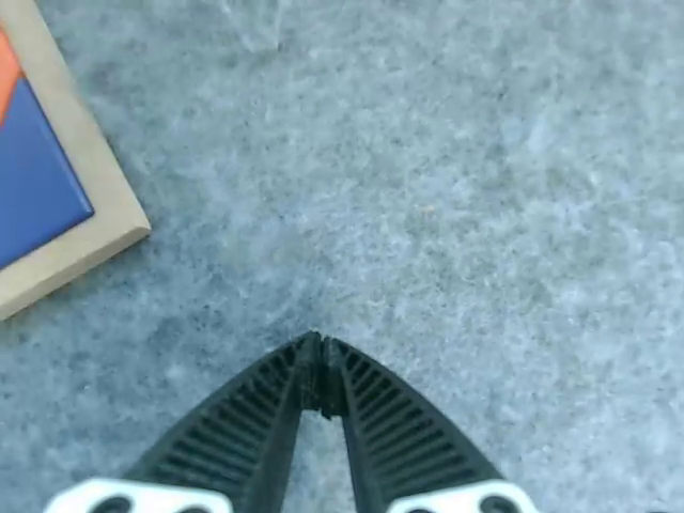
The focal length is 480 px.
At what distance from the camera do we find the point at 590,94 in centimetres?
13.7

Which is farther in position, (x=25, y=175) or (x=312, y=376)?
(x=25, y=175)

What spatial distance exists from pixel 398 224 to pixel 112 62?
100 mm

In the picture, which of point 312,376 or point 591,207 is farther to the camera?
point 591,207

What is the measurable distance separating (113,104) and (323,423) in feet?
0.369

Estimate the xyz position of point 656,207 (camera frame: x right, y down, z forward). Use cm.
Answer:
(8.3, -1.3, 13.2)

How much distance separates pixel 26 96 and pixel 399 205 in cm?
11.2

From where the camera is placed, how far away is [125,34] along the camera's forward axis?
149mm

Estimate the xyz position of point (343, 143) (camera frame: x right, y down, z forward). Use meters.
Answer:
(-0.003, -0.033, 0.140)

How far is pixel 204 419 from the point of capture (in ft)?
0.297

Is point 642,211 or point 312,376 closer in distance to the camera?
point 312,376

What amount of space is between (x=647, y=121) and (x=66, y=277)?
0.557 feet

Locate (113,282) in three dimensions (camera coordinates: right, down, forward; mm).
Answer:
(-69, 7, 139)

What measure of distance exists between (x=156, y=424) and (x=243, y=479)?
0.210 ft

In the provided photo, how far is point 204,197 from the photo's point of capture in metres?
0.140

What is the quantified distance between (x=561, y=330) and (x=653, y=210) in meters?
0.042

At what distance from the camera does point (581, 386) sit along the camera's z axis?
12.8cm

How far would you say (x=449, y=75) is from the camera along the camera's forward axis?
0.462 ft

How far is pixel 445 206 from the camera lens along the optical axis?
0.445ft

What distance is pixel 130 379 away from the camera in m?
0.135

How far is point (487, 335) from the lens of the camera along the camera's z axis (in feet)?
0.429
